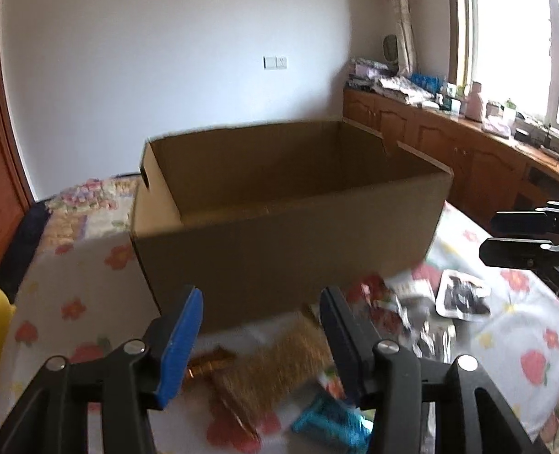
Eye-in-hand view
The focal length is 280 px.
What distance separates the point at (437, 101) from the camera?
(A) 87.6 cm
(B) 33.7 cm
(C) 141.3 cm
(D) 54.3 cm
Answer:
C
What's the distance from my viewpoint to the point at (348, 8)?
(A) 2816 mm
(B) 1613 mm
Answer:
B
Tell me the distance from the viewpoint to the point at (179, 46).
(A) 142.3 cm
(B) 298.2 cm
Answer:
A
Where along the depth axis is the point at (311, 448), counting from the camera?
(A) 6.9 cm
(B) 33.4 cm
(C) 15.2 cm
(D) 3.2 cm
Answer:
C
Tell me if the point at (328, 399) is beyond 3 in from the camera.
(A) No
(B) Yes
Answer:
B
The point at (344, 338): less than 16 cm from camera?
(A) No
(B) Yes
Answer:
B
